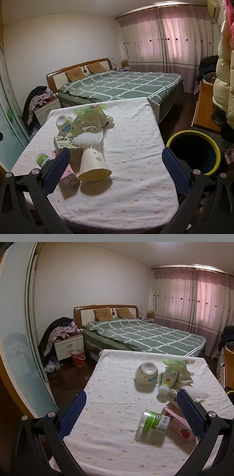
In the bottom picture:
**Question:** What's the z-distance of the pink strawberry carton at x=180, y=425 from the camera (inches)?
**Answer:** Approx. 8.5 in.

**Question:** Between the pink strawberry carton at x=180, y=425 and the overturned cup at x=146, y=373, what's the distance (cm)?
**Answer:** Approx. 20.8 cm.

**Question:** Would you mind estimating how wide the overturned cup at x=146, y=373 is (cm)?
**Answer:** Approx. 8.4 cm.

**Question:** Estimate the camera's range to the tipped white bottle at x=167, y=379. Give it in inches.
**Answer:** Approx. 14.4 in.

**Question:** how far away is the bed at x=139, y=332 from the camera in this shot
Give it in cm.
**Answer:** Approx. 192.2 cm.

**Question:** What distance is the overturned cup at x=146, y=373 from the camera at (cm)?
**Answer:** Approx. 38.1 cm.

